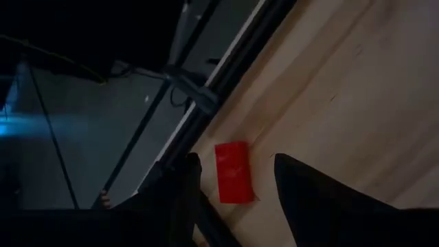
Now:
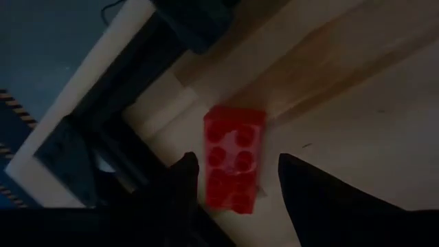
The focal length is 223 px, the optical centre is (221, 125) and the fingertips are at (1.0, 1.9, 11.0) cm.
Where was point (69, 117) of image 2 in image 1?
[157, 161]
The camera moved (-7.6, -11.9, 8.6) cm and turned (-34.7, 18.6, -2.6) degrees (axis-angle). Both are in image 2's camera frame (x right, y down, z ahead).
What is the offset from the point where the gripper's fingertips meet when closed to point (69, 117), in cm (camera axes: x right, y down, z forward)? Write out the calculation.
Same point in image 1: (157, 161)
Lens distortion: small
Without the rotation = (157, 161) rotated by (34.7, -18.6, 2.6) degrees = (53, 4)
Parallax in y = 4 - 117 = -113 px
Pixels from centre = 4 - 125 = -121 px
Depth = (focal length × move down - pixels from centre × move ahead) / parallax = (223 × (-11.9) - (-121) × 8.6) / (-113) = (-2653.7 - (-1040.6)) / (-113) = -1613.1 / (-113) = 14.3 cm
Right of the camera = (x - centre x) × depth / focal length = (69 - 221) × 14.3 / 223 = -9.7 cm
Down from the camera = (y - centre y) × depth / focal length = (117 - 125) × 14.3 / 223 = -0.5 cm
Offset = (right, down, depth) - fingertips = (-9.7, -0.5, 14.3) - (1.0, 1.9, 11.0) = (-10.7, -2.4, 3.3) cm
Between the fingers? no
